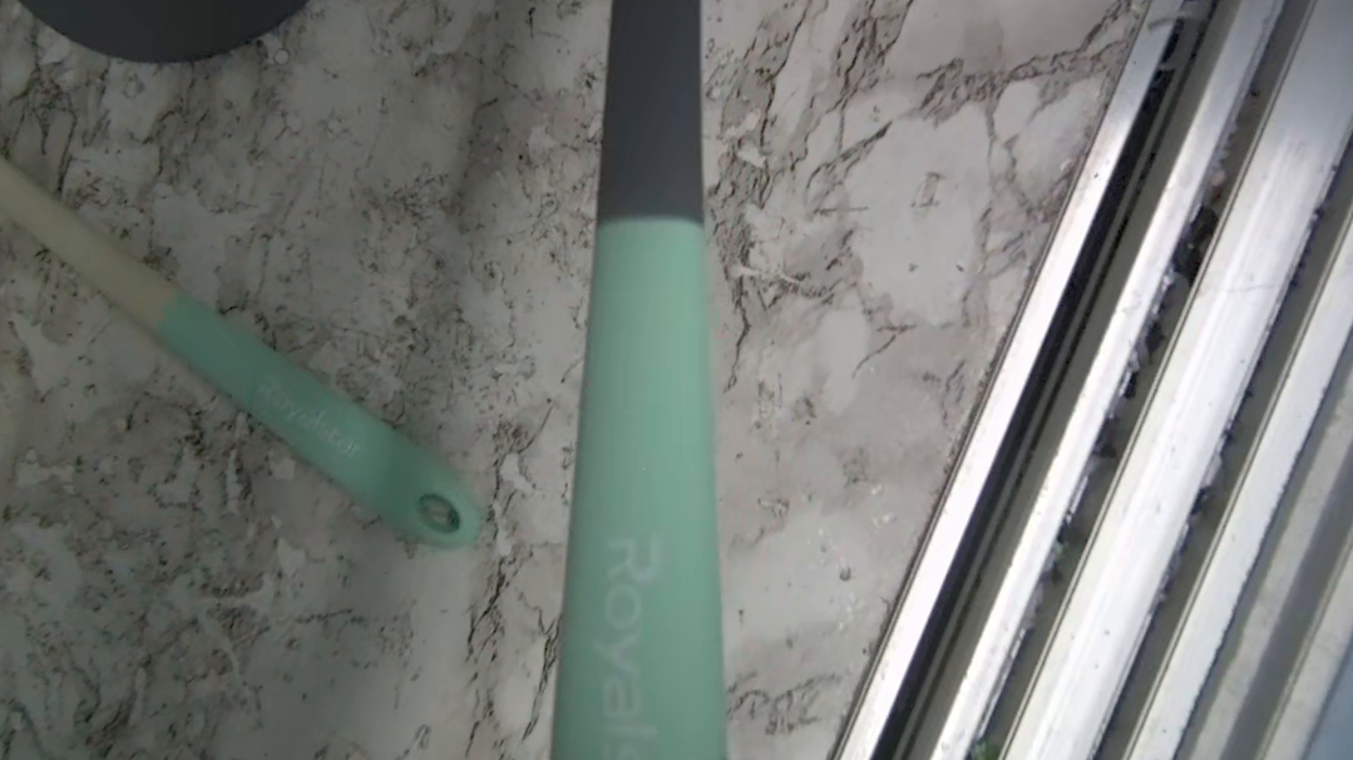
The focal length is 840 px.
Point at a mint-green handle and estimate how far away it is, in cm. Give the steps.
Location: (364, 457)
Endpoints: (169, 304), (475, 538)
Span in the image = sqrt((475 - 169)**2 + (538 - 304)**2) = 385 px
Real span ~ 10.8 cm
Depth = focal length * real span / span in the image = 840 * 10.8 / 385 = 23.6 cm
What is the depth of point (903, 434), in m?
0.236
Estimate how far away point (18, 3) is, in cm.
25.8
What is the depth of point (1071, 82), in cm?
23.5
